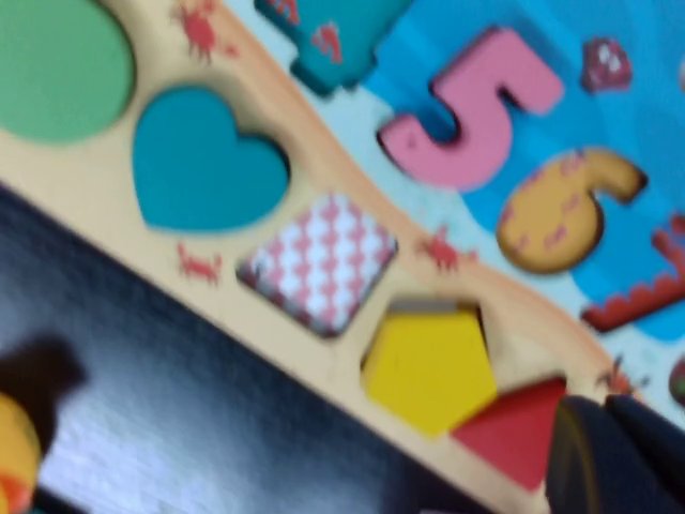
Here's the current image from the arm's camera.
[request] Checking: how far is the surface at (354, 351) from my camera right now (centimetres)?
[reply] Around 16.3 centimetres.
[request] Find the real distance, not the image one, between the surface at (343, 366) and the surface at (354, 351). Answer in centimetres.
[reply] Around 0.5 centimetres.
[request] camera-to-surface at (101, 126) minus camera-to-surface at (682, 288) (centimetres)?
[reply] Around -3.6 centimetres.
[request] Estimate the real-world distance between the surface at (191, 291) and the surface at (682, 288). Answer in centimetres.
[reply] Around 12.4 centimetres.
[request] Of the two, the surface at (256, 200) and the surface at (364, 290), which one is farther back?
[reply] The surface at (364, 290).
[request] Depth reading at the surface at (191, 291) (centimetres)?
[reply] Around 15.1 centimetres.
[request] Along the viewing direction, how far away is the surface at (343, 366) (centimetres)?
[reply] Around 16.4 centimetres.
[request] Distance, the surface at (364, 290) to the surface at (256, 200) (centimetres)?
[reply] Around 3.8 centimetres.
